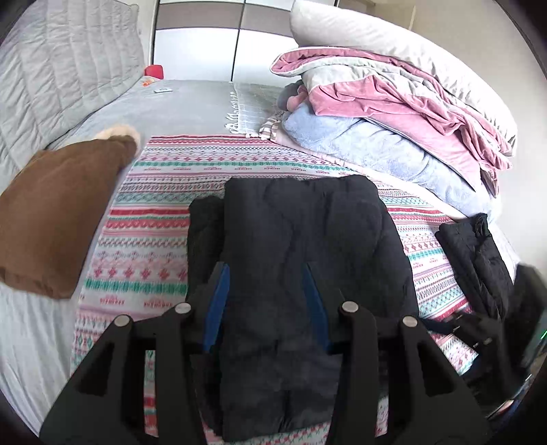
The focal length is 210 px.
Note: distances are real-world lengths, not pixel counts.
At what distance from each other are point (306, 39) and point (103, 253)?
653mm

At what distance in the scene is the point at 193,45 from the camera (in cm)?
136.4

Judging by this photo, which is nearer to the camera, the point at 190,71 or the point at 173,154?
the point at 173,154

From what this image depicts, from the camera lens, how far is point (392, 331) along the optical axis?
0.065 m

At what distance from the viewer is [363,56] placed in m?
0.388

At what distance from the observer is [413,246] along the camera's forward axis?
414mm

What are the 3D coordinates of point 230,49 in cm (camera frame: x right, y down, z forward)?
(-33.7, -158.1, 149.3)

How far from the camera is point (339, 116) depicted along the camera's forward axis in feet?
1.550

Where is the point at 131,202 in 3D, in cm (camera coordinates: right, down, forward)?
(-26.0, -2.9, 34.2)

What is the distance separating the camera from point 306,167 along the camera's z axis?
54.8 cm

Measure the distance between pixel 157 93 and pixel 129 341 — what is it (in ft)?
3.763

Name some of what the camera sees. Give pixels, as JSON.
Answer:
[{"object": "brown fleecy garment", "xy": [57, 215]}, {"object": "grey quilted headboard", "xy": [65, 68]}]

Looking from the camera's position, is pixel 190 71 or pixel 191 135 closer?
pixel 191 135

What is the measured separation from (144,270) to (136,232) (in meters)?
0.076

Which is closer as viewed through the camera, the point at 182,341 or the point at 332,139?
the point at 182,341

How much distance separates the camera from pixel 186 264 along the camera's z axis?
290 mm

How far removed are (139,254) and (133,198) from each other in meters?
0.133

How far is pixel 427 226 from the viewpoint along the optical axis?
1.588ft
